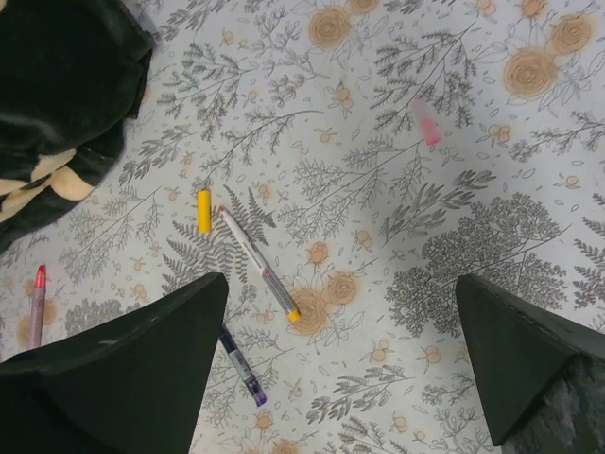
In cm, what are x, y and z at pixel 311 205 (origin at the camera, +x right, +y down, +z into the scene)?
(0.9, -2.0, 38.4)

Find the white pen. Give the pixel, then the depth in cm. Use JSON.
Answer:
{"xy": [258, 263], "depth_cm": 39.3}

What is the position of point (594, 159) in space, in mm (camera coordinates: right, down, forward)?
(225, -52, 293)

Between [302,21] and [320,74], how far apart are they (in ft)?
0.185

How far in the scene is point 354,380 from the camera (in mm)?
365

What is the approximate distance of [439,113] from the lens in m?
0.339

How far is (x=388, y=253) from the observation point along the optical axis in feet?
1.165

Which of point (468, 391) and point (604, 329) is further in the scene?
point (468, 391)

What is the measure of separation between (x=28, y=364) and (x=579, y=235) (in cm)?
34.4

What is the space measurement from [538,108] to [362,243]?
18.2cm

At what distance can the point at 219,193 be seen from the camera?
16.63 inches

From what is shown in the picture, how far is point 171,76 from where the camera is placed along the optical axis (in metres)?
0.448

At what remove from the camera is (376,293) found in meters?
0.359

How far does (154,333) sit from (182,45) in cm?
41.6

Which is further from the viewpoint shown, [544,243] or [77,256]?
[77,256]

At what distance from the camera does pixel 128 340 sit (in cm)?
8.8

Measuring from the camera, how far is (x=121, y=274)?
47.0cm

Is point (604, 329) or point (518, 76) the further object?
point (518, 76)
